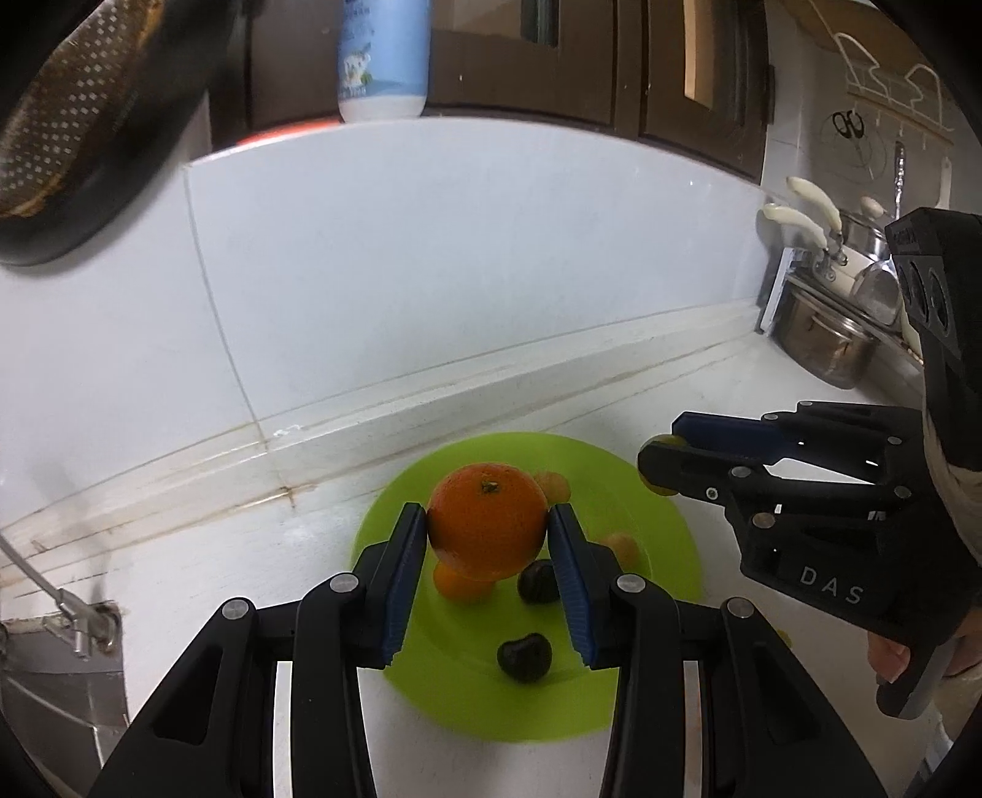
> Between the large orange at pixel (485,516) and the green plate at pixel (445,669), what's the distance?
~12.1 cm
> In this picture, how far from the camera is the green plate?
~16.6 cm
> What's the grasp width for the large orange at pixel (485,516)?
~3.7 cm
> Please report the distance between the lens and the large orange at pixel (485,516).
~10.8 cm
